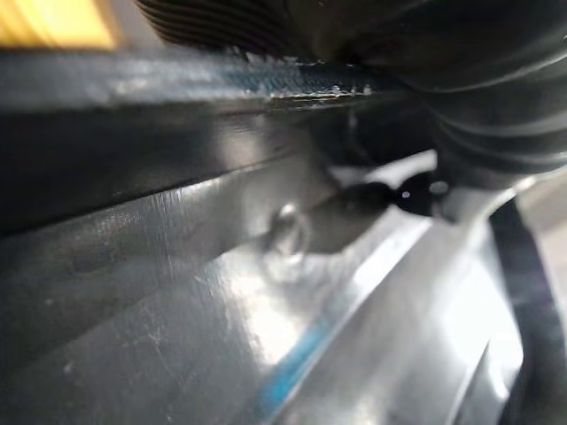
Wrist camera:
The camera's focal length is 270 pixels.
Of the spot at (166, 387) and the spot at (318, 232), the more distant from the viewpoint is the spot at (318, 232).
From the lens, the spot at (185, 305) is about 2.7in away.
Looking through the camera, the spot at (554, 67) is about 3.3in away.
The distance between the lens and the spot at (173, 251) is 2.6in.
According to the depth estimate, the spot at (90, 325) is 2.1in from the camera.
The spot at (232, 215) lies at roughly 3.0in from the camera.
